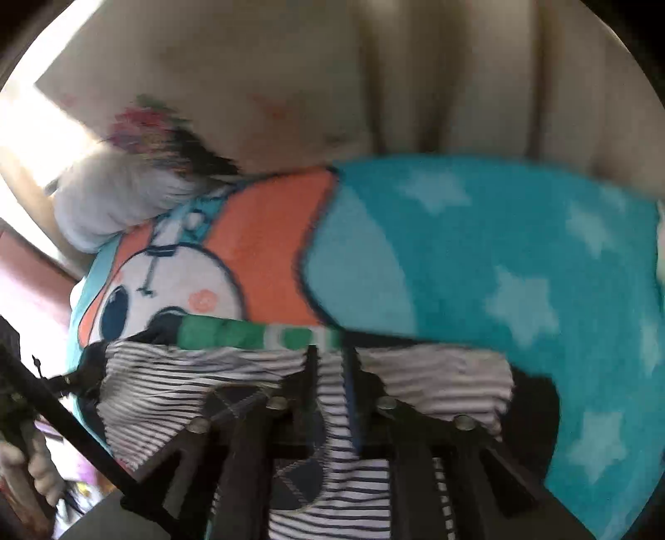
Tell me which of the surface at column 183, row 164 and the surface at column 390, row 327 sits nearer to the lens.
The surface at column 390, row 327
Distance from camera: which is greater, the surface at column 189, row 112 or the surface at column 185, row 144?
The surface at column 185, row 144
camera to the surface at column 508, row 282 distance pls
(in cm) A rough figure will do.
Approx. 15cm
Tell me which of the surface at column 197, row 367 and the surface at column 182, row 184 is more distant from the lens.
The surface at column 182, row 184
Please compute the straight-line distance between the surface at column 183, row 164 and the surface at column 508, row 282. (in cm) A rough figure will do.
Approx. 31cm
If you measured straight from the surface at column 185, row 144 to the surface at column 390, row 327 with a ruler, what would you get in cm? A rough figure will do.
Approx. 23cm
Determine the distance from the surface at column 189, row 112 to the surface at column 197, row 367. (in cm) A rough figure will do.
Approx. 20cm
